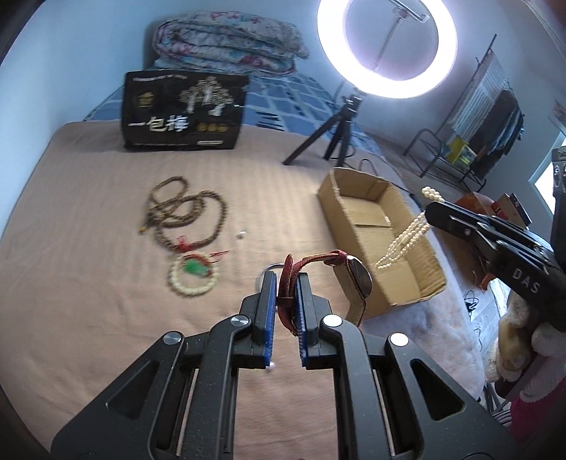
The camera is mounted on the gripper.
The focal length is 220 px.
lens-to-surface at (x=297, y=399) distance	7.2 inches
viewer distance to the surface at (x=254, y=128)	19.4 inches
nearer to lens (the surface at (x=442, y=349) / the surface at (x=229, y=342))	the surface at (x=229, y=342)
